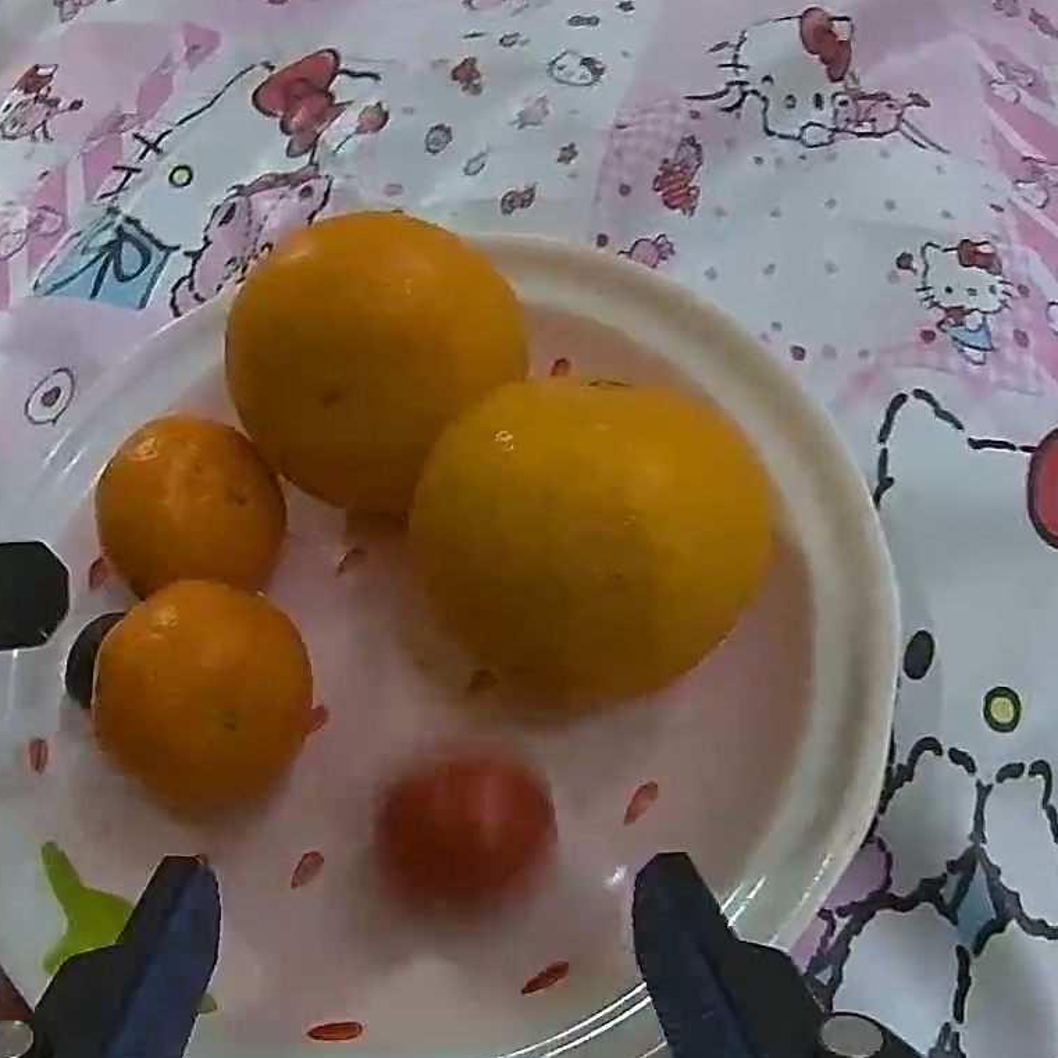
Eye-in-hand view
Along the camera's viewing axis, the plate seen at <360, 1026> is 5.6 inches out.
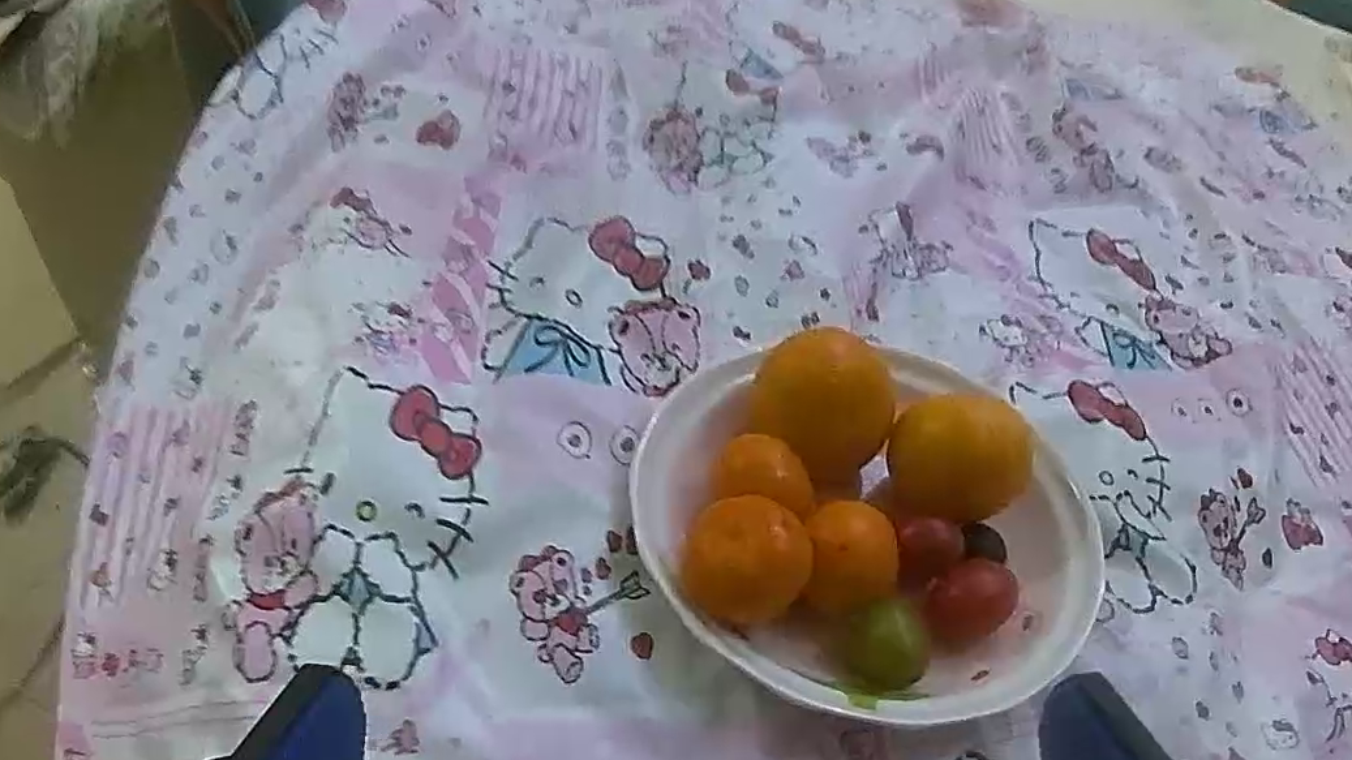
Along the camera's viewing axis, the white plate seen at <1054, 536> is 12.8 inches out.
